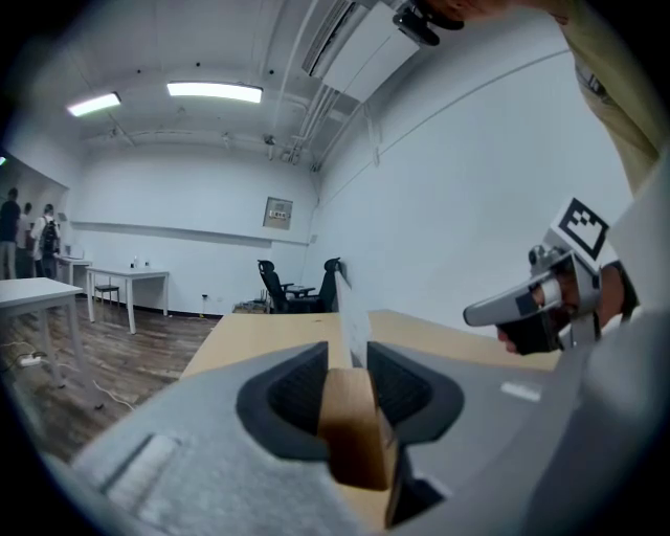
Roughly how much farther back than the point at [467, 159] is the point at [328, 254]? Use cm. approximately 145 centimeters
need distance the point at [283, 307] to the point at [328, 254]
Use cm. approximately 87 centimeters
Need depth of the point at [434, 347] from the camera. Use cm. approximately 47 centimeters
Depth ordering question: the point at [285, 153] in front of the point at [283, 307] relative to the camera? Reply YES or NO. NO
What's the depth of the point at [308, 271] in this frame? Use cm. approximately 252 centimeters
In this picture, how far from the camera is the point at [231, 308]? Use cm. approximately 218 centimeters
